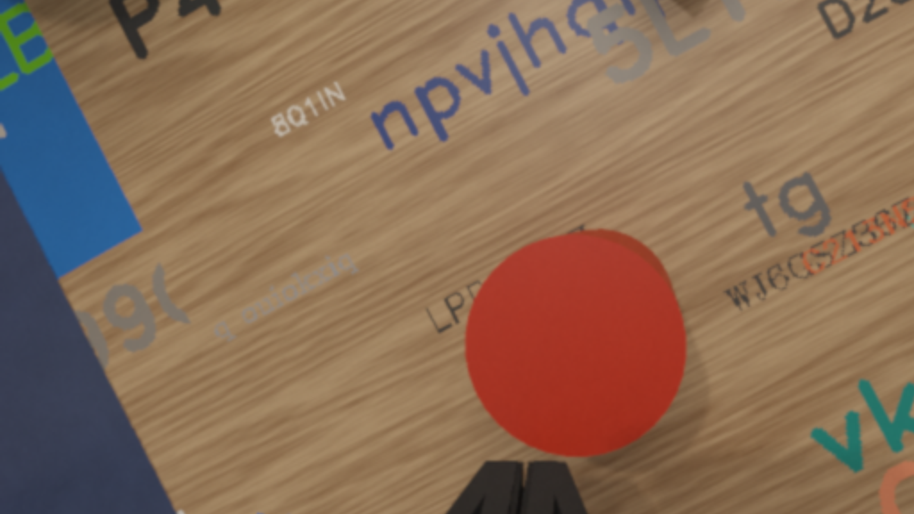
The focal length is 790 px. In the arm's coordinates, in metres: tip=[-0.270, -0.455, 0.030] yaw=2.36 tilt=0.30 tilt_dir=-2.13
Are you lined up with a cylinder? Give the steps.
Cylinder: pixel (577, 343)
Spot straight below the gripper: (571, 378)
Error right in the picture: about 0.006 m
Error up in the picture: about 0.018 m
Picture right, in the arm's axes = (cos(yaw), sin(yaw)) = (cos(2.36), sin(2.36)) = (-0.710, 0.704)
Picture up, in the arm's axes = (-sin(yaw), cos(yaw)) = (-0.704, -0.710)
Move = error right * picture right + error up * picture up = 0.006 * (-0.710, 0.704) + 0.018 * (-0.704, -0.710) = (-0.017, -0.009) m
Goal = tip + move = (-0.270, -0.455) + (-0.017, -0.009) = (-0.287, -0.464) m
Distance to move = sqrt((-0.017)^2 + (-0.009)^2) = 0.019 m
Lined up (within 0.02 m)? 0.019 < 0.02, so yes
